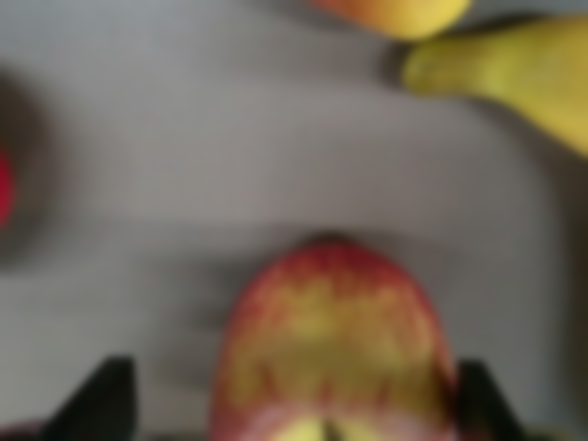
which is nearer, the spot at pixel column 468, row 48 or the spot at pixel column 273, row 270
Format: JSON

{"answer": "spot at pixel column 468, row 48"}

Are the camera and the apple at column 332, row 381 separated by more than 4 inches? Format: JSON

{"answer": true}

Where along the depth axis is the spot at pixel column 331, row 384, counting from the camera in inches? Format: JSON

{"answer_in": 5.3}

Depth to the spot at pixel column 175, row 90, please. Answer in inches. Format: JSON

{"answer_in": 6.8}

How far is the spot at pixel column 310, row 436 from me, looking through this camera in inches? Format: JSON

{"answer_in": 5.5}

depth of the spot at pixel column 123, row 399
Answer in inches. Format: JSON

{"answer_in": 5.9}

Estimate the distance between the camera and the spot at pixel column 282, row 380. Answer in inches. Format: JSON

{"answer_in": 5.4}

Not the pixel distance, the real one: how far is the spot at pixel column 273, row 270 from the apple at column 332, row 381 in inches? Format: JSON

{"answer_in": 1.7}

